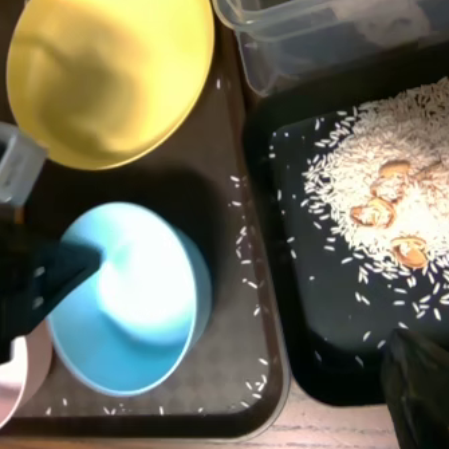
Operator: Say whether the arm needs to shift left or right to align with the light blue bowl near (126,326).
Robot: Left.
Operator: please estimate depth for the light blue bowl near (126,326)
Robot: 0.315 m.
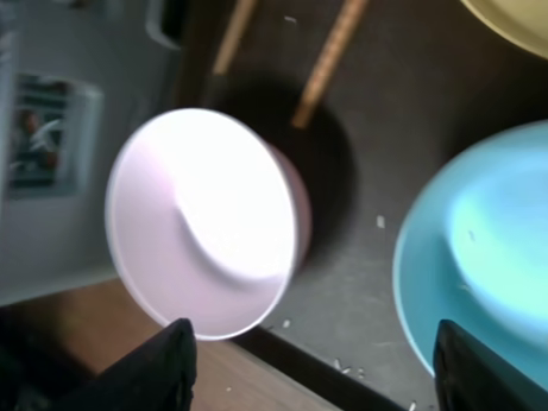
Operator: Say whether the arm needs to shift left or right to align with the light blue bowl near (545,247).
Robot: Right.
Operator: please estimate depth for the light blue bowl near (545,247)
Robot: 0.176 m.
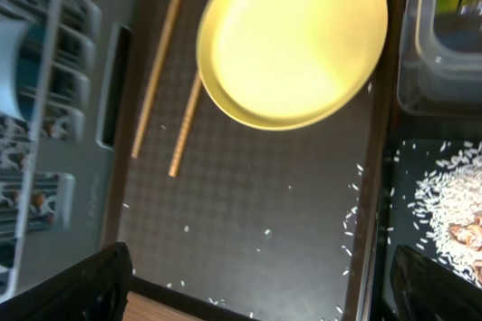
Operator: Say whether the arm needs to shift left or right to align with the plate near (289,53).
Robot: Right.
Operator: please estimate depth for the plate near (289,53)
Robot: 0.292 m.
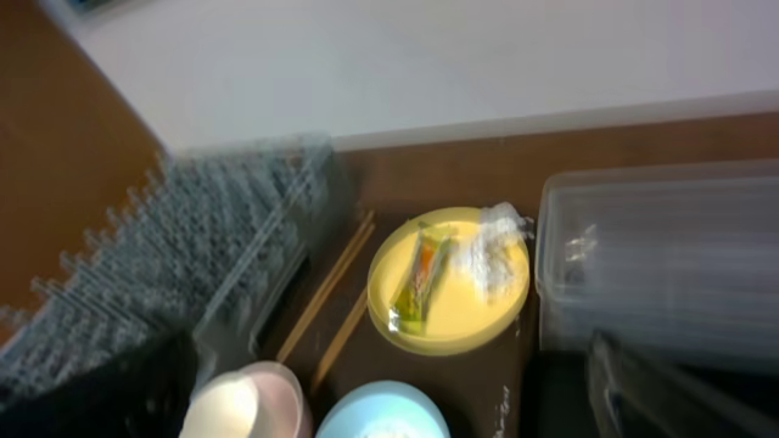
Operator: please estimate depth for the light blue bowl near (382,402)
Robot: 0.346 m.
